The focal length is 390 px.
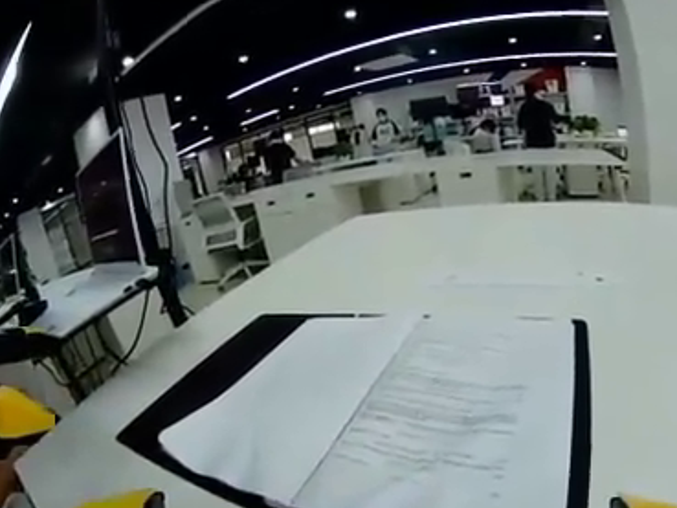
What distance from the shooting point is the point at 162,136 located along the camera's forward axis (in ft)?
15.332

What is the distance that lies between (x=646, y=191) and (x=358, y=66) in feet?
16.438

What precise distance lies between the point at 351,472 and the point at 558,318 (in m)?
0.301

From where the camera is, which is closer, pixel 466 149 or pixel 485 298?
pixel 485 298

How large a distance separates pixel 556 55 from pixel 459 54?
1639mm

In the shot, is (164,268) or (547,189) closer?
(164,268)

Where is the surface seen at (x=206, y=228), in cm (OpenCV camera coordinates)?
(-123.5, -27.8, 350.8)

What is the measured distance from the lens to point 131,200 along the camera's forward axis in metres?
0.563

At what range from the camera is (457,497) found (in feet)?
0.649

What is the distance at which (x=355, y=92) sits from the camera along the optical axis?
6135mm

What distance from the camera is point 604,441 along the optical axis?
213 millimetres

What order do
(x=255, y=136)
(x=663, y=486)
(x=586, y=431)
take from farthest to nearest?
(x=255, y=136) > (x=586, y=431) > (x=663, y=486)

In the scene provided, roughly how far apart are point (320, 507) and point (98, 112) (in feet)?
17.137

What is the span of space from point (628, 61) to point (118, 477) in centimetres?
321.1

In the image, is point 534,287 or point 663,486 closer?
point 663,486

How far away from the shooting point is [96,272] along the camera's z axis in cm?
78.8

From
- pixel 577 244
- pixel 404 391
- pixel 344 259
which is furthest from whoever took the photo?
pixel 344 259

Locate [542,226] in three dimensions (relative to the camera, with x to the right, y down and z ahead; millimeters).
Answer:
(437, -77, 765)

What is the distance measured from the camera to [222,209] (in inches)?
132.81

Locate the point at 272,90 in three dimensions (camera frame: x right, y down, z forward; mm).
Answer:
(-1119, -2743, 5992)

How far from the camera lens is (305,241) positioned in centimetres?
294.4

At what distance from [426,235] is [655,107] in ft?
7.421

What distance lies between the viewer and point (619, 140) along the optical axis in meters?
4.011
